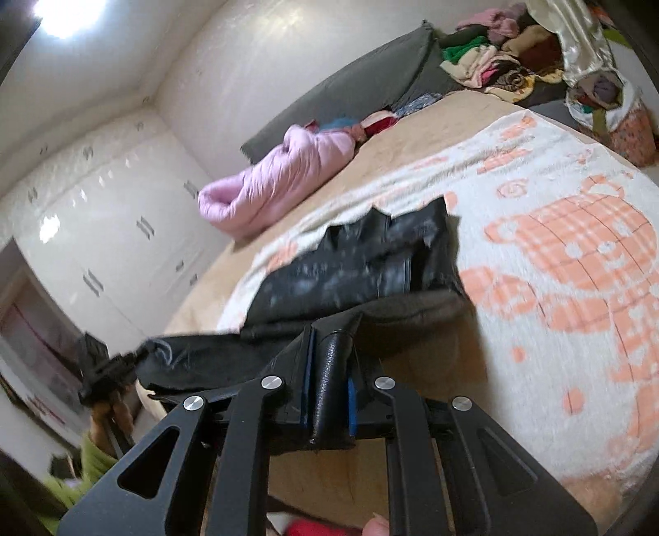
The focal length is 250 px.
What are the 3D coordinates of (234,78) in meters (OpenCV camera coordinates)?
(-0.977, -1.980, 1.924)

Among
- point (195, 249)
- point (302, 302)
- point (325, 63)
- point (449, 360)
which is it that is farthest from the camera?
point (195, 249)

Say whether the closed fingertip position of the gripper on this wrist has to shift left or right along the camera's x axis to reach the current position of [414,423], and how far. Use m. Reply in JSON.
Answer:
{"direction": "right", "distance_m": 0.023}

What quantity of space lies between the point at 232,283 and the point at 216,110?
239.9 centimetres

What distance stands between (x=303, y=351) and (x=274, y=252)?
0.71 m

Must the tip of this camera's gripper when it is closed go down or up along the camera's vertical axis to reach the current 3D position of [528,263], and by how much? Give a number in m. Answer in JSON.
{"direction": "up", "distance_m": 0.043}

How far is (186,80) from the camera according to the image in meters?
1.97

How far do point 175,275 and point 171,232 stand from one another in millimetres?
468

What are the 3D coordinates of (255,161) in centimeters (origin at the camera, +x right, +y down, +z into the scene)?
(-75.1, -111.1, 236.6)

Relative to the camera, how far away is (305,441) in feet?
0.22

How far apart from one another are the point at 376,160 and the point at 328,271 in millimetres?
773

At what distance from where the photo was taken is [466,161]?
1.588 feet

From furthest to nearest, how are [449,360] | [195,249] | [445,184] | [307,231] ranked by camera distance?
1. [195,249]
2. [307,231]
3. [445,184]
4. [449,360]

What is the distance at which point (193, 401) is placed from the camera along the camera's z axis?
0.215ft

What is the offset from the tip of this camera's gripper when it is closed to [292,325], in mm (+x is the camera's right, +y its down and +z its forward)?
(-59, 56, 274)

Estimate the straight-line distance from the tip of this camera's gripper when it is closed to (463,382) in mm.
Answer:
166

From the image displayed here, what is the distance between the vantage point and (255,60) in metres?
1.76

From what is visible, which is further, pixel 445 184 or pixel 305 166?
pixel 305 166

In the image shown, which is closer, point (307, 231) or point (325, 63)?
point (307, 231)

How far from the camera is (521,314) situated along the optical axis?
0.652 ft

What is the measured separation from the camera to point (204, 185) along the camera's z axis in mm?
2727

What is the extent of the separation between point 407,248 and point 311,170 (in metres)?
0.99

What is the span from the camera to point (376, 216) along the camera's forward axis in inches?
20.59

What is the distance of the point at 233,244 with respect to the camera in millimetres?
1609

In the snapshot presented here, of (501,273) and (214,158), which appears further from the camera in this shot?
(214,158)

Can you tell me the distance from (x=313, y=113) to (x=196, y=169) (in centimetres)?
171.5

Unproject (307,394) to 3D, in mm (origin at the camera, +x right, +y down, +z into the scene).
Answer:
(-7, 42, 76)
